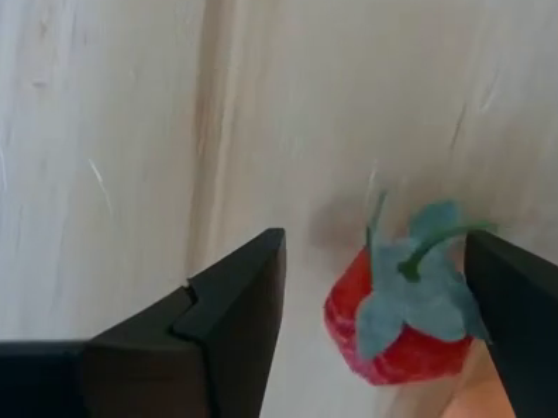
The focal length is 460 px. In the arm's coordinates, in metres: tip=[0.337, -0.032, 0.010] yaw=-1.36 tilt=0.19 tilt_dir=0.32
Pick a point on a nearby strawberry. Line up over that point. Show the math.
Nearby strawberry: at (400, 320)
Where the gripper would land: (377, 248)
Offset right in the picture ≈ 0.004 m
Offset up in the picture ≈ -0.012 m
Picture right, in the arm's axes = (cos(yaw), sin(yaw)) = (cos(-1.36), sin(-1.36)) = (0.209, -0.978)
Picture up, in the arm's axes = (-sin(yaw), cos(yaw)) = (0.978, 0.209)
Move = offset right × picture right + offset up × picture up = 0.004 × (0.209, -0.978) + (-0.012) × (0.978, 0.209) = (-0.011, -0.006) m
Goal = tip + move = (0.337, -0.032) + (-0.011, -0.006) = (0.326, -0.038) m
Length of the move = √((-0.011)² + (-0.006)²) = 0.013 m
Already lined up (within 0.02 m)? 0.013 < 0.02, so yes
